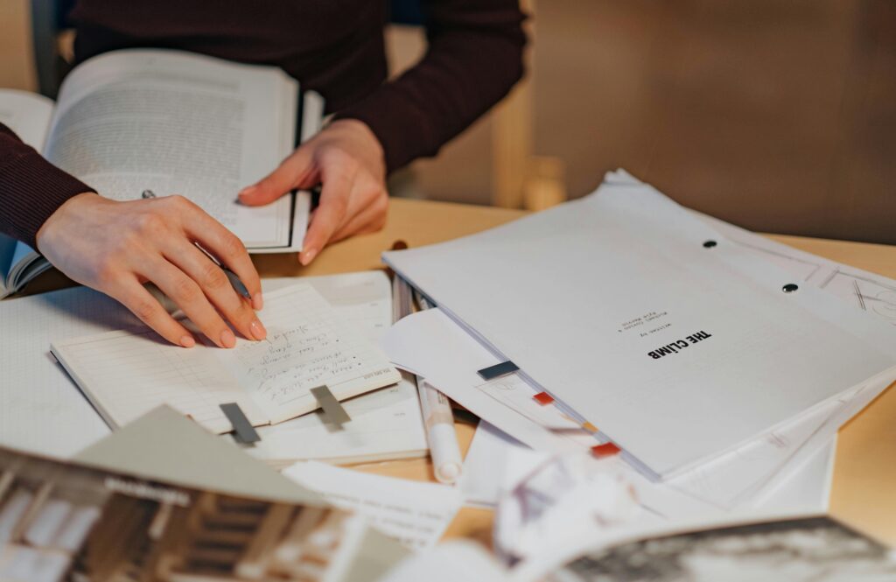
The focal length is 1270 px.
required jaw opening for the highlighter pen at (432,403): 1.3 centimeters
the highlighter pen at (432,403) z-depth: 65.1 centimeters
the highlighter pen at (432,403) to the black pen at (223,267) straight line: 16.0 centimeters
